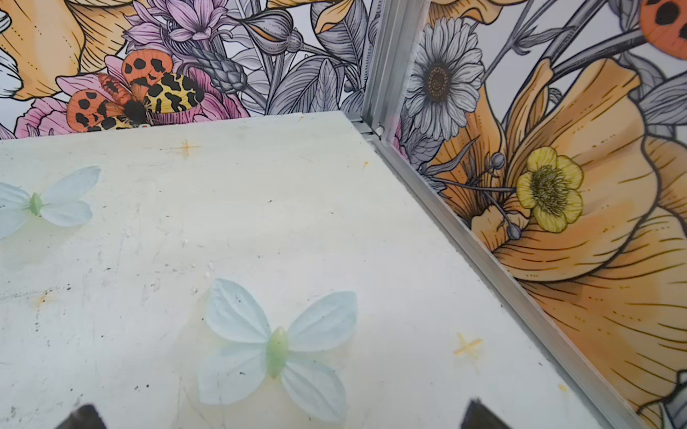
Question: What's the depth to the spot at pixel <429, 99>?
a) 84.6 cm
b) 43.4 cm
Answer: b)

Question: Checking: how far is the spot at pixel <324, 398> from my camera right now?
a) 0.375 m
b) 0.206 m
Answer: b)

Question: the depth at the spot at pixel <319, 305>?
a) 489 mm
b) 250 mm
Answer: b)

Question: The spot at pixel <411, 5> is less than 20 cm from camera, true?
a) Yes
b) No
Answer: b)

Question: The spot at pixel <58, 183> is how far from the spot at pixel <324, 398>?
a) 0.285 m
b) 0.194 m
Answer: a)

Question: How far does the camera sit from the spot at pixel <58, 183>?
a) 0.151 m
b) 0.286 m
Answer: b)

